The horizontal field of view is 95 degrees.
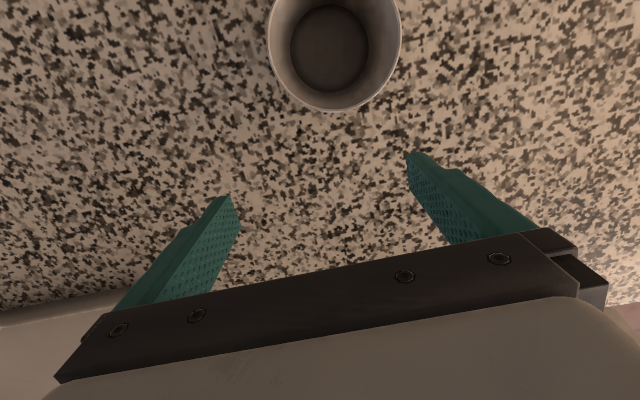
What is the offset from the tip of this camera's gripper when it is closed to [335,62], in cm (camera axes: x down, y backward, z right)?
(-10.2, -4.4, 1.2)

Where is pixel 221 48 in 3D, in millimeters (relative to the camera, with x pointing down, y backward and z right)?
(-120, -234, -78)

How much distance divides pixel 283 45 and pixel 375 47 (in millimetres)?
63

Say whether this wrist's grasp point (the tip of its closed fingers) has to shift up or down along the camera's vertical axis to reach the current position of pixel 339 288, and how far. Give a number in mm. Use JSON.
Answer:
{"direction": "down", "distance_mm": 25}

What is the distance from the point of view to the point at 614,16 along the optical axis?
22.5cm

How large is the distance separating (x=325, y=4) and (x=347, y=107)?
10.3 cm

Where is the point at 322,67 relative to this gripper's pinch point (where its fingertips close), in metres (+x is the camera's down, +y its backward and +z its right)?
(-0.099, -0.046, 0.002)

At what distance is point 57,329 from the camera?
0.35 meters

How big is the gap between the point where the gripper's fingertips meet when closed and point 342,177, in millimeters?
97

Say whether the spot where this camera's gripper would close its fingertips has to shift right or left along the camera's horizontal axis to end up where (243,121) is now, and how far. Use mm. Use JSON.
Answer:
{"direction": "left", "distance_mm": 66}

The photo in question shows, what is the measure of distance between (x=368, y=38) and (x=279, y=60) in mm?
84

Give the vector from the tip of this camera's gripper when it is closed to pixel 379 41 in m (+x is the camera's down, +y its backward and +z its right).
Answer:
(-0.098, -0.005, 0.039)

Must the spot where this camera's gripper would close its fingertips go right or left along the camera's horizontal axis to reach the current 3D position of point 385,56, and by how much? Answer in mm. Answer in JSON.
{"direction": "right", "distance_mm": 39}

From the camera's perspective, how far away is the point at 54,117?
256 mm

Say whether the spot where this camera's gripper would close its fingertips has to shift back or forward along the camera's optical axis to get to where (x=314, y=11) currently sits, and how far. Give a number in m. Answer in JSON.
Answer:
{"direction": "forward", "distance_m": 0.030}

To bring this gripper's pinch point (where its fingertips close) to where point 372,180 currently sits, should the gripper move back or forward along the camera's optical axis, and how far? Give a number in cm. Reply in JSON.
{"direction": "forward", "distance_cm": 9.4}

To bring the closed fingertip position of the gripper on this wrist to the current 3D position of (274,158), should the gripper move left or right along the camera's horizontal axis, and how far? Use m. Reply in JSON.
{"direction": "left", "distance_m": 0.041}

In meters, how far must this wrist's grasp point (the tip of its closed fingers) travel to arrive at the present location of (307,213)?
0.11

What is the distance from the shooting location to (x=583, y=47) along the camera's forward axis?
9.21 inches

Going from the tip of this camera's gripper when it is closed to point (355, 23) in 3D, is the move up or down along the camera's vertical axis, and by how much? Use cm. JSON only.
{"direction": "up", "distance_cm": 12.6}
